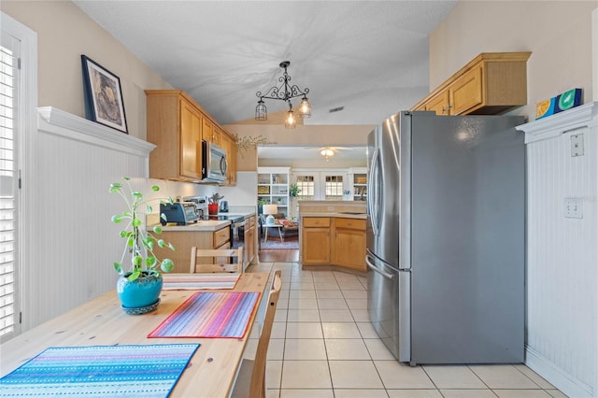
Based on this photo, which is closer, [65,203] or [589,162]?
[589,162]

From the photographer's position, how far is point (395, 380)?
185 cm

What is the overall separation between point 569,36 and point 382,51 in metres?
2.06

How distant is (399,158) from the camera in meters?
2.02

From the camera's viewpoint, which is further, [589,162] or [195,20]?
[195,20]

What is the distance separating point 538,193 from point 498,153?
0.35m

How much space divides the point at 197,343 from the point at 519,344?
7.08 ft

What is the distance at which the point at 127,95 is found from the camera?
2.67 m

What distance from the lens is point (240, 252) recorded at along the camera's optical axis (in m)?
1.84

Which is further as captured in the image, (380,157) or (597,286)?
(380,157)

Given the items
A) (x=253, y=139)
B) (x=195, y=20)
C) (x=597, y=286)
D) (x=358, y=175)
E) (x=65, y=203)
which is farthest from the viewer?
(x=358, y=175)

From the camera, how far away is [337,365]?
2004 mm

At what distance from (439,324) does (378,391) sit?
62 centimetres

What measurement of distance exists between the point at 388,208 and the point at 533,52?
1379 mm

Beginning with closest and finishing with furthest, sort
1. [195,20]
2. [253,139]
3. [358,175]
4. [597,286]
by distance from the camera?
[597,286] → [195,20] → [253,139] → [358,175]

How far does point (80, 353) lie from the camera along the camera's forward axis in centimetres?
89

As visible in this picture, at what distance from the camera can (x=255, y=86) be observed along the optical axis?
404 cm

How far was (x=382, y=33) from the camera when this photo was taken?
3.04 meters

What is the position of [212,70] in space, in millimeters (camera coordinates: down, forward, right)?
(-1433, 3311, -964)

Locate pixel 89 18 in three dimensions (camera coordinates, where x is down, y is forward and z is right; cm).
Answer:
(-134, 220, -155)

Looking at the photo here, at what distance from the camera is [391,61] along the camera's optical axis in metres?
3.76

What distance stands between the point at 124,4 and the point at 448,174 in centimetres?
257

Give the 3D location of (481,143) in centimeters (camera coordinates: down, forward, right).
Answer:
(-37, 200, 123)
